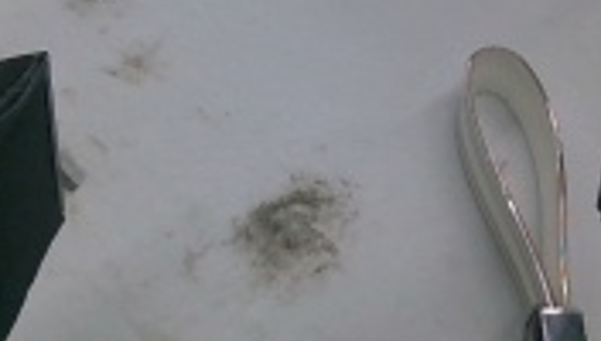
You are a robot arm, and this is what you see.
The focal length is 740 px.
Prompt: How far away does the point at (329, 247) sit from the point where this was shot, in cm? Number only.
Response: 18.5

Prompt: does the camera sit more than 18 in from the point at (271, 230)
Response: No

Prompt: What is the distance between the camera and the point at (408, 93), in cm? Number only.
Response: 21.3

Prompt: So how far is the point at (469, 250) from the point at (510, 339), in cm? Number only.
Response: 2.3

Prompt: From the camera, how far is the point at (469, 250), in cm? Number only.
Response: 18.3

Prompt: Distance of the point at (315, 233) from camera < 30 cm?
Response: Yes

